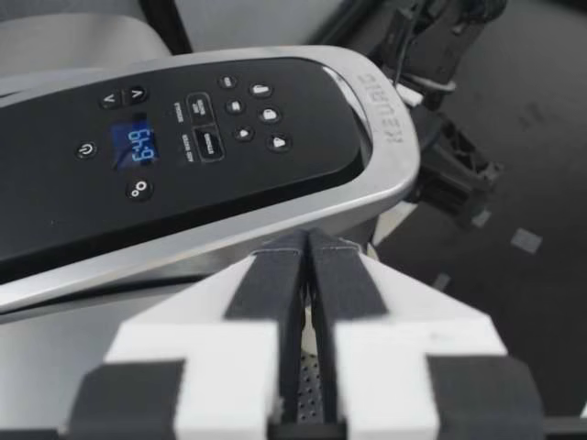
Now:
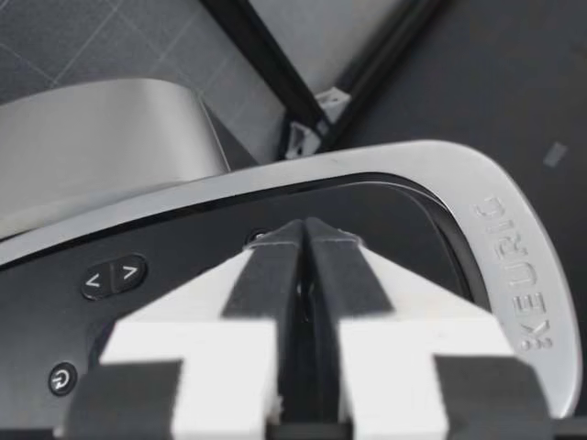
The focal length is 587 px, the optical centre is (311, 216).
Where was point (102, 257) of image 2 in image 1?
[115, 87]
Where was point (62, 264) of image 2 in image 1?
[84, 92]
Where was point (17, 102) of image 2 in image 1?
[37, 19]
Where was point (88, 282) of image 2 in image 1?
[106, 99]
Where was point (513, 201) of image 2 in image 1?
[379, 75]
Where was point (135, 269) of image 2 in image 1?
[140, 92]
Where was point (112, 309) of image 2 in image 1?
[123, 113]
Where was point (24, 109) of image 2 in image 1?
[43, 22]
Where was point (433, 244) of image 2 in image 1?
[334, 88]
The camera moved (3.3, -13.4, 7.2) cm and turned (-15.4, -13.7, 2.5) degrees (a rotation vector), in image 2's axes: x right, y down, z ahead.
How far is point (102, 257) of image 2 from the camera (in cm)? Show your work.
Match in image 1: (115, 87)
Lens distortion: small
Corrected for the turn = (115, 87) rotated by (15.4, 13.7, -2.5) degrees = (242, -75)
Parallax in y = -75 - 257 = -332 px
Pixels from centre = -75 - 216 = -291 px
Depth = (focal length * move down - pixels from centre * move ahead) / parallax = (587 * (-13.4) - (-291) * 7.2) / (-332) = (-7865.8 - (-2095.2)) / (-332) = -5770.6 / (-332) = 17.4 cm
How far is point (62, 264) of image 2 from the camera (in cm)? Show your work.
Match in image 1: (84, 92)
Lens distortion: small
Corrected for the turn = (84, 92) rotated by (15.4, 13.7, -2.5) degrees = (213, -66)
Parallax in y = -66 - 264 = -330 px
Pixels from centre = -66 - 216 = -282 px
Depth = (focal length * move down - pixels from centre * move ahead) / parallax = (587 * (-13.4) - (-282) * 7.2) / (-330) = (-7865.8 - (-2030.4)) / (-330) = -5835.4 / (-330) = 17.7 cm
